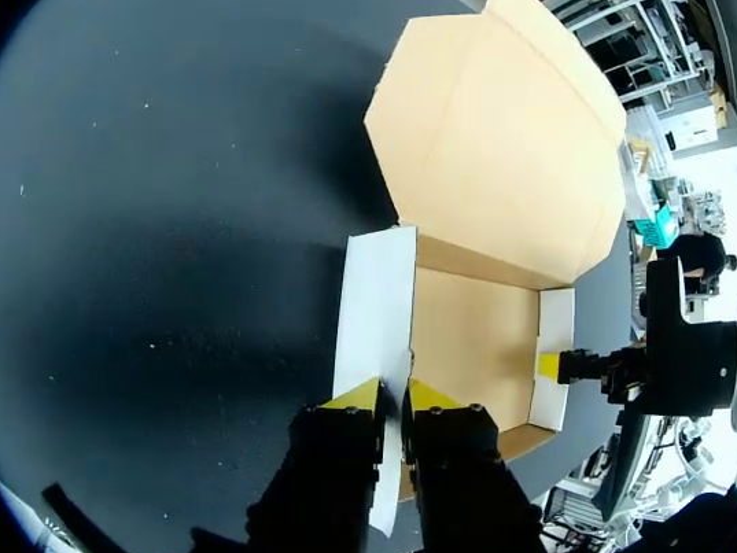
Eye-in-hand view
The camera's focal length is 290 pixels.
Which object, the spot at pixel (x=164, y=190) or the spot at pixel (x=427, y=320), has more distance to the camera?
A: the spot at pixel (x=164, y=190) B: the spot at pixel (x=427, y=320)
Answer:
B
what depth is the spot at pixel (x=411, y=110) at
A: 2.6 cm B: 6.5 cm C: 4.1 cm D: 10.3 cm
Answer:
D
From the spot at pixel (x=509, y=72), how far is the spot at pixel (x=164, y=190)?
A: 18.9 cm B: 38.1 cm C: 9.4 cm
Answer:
A
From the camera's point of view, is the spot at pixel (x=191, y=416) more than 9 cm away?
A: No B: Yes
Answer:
B
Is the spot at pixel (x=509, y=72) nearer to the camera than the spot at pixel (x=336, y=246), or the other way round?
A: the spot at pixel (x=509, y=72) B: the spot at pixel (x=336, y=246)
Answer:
A
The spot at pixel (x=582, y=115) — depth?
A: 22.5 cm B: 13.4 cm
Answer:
B
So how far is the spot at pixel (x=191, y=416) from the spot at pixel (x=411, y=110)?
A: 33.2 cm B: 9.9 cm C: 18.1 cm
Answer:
C
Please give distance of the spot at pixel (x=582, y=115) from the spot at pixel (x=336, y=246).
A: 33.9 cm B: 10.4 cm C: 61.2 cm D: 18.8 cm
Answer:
D
